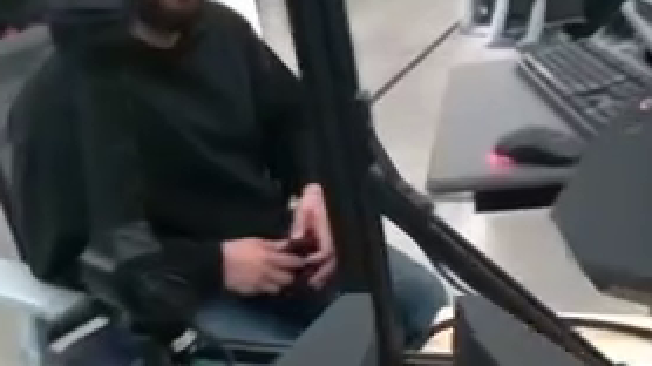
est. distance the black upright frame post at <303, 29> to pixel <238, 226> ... 843 mm
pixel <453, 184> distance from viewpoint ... 971 mm
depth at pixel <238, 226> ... 1355 mm
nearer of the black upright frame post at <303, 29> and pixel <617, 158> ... pixel <617, 158>
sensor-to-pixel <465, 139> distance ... 1085 mm
